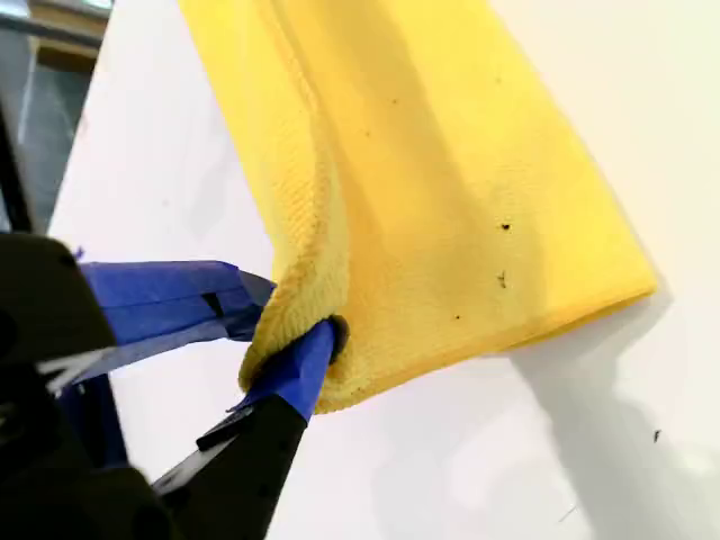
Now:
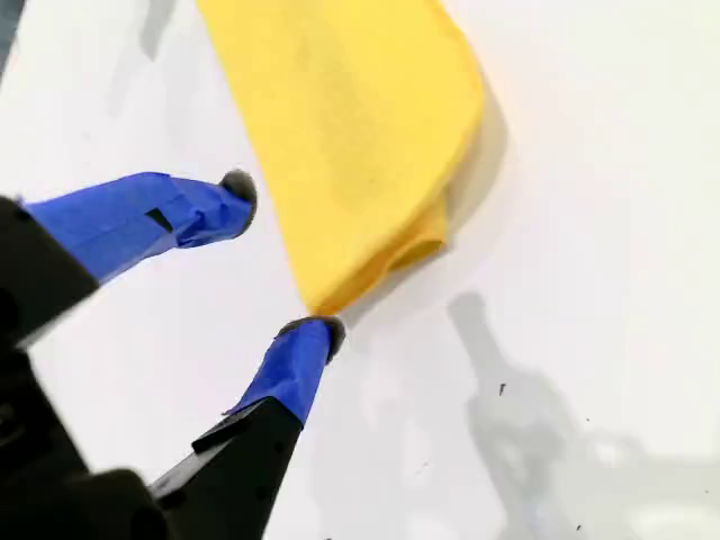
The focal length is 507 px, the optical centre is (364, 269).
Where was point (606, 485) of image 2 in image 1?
out of view
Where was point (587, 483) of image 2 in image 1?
out of view
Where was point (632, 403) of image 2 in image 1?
out of view
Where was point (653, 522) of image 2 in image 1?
out of view
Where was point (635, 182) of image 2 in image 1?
out of view
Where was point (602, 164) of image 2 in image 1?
out of view
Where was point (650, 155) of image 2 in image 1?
out of view
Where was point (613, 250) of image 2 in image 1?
out of view
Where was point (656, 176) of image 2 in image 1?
out of view
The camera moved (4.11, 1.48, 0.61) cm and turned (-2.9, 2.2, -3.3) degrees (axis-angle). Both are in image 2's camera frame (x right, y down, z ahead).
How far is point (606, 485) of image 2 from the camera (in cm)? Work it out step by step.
Match in image 1: out of view, so can't triangulate
Estimated depth ≈ 17.1 cm
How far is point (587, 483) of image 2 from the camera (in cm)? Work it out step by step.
Match in image 1: out of view, so can't triangulate
Estimated depth ≈ 17.5 cm
